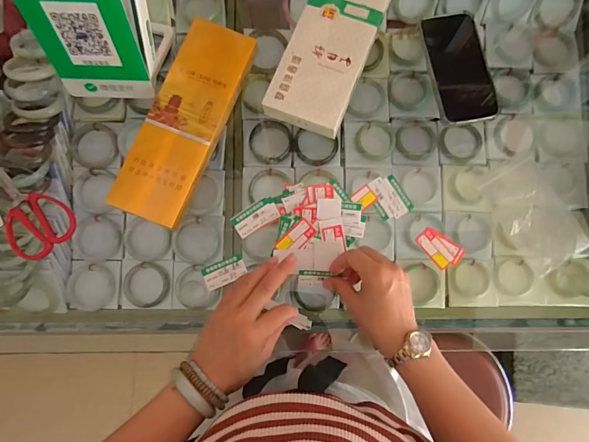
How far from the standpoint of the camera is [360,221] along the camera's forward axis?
48.2cm

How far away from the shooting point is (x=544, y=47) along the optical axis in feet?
2.09

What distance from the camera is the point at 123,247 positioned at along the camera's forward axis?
598 mm

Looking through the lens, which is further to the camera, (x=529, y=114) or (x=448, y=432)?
(x=529, y=114)

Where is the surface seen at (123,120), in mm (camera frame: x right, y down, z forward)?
(-276, -160, 622)

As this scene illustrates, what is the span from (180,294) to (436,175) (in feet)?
1.47

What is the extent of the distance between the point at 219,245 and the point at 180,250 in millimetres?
62

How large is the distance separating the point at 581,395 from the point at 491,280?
0.75 metres

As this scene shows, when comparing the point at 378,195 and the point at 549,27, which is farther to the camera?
the point at 549,27

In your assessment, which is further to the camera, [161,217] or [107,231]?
[107,231]

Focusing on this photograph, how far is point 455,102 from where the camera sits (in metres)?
0.51

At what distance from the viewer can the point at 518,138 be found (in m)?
0.61

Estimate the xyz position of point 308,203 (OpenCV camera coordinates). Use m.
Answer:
(0.018, -0.021, 0.481)

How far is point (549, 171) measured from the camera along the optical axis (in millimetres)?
608

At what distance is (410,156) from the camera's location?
2.005ft

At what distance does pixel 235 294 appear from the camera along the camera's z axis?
40.6cm

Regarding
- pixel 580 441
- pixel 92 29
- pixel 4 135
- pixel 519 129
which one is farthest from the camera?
pixel 580 441

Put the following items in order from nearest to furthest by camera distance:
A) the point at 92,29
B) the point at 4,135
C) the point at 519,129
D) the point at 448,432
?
the point at 448,432 → the point at 92,29 → the point at 4,135 → the point at 519,129

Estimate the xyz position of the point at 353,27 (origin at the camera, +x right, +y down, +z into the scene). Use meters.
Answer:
(0.078, -0.253, 0.511)

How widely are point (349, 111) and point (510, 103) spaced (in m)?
0.26

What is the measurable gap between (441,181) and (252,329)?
0.40m

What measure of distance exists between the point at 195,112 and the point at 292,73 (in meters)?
0.14

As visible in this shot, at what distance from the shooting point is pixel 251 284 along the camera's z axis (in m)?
0.41
